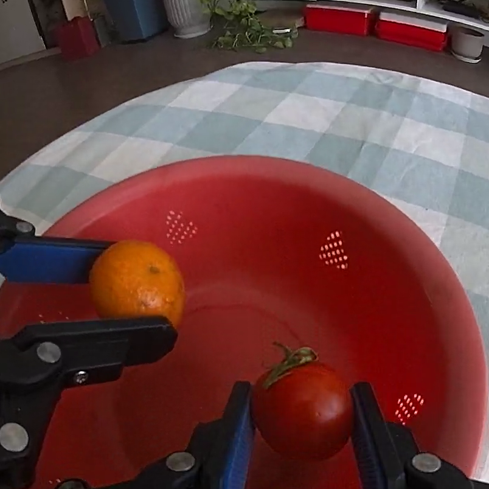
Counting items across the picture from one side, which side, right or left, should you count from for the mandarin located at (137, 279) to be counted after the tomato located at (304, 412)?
right
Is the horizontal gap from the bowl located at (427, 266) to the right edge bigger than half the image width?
no
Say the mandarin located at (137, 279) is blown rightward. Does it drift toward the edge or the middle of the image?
the middle
